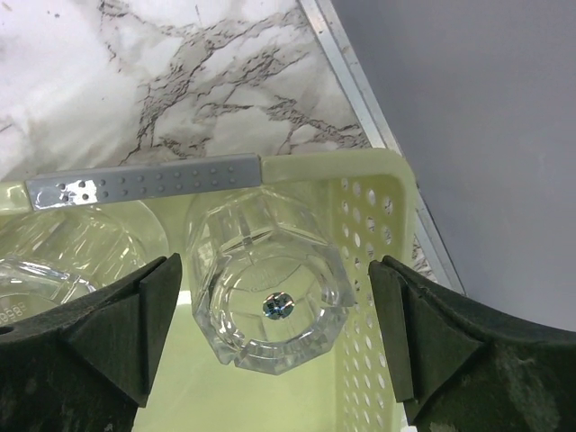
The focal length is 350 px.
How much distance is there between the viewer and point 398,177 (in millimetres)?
148

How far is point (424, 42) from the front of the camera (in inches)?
7.16

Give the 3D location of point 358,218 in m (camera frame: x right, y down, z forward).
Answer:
(0.038, 0.000, 0.197)

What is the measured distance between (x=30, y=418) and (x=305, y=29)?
0.672 ft

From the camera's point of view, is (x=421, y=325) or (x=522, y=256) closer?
(x=421, y=325)

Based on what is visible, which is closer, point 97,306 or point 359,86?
point 97,306

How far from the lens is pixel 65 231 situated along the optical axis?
0.20 metres

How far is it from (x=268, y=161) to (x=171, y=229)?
0.11 meters

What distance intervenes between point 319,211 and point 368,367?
102 millimetres

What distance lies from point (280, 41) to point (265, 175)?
0.340ft

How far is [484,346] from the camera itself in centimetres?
6.4

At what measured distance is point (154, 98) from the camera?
19.1cm

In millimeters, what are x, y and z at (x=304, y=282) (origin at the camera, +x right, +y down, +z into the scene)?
(6, 27, 150)

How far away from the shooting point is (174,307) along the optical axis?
0.14 metres

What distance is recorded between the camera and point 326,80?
0.687 ft

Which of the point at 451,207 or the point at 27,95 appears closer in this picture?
the point at 27,95

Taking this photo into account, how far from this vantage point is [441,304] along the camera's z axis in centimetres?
8.9

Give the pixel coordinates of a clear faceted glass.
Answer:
(270, 288)
